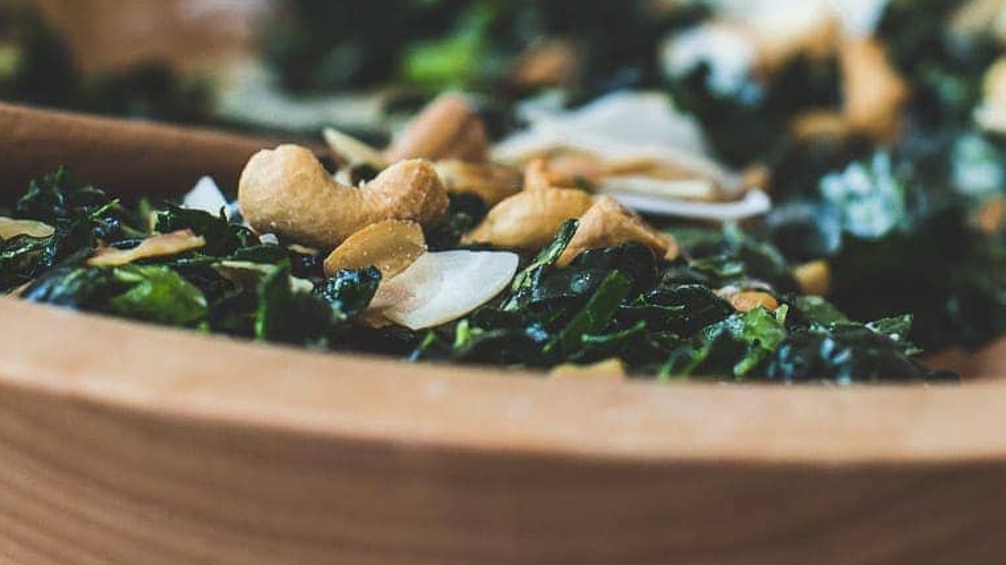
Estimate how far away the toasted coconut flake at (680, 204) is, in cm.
57.9
